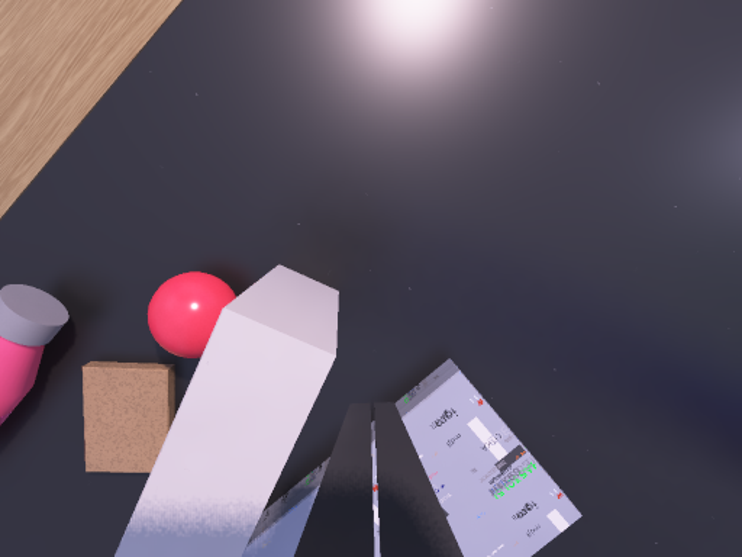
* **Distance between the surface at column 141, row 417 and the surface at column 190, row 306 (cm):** 8.3
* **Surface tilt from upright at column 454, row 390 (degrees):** 90
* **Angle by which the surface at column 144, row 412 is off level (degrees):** 0
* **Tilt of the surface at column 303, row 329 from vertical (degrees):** 0
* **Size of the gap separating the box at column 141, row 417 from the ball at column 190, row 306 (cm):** 1.9
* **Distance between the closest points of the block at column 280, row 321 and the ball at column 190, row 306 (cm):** 0.4
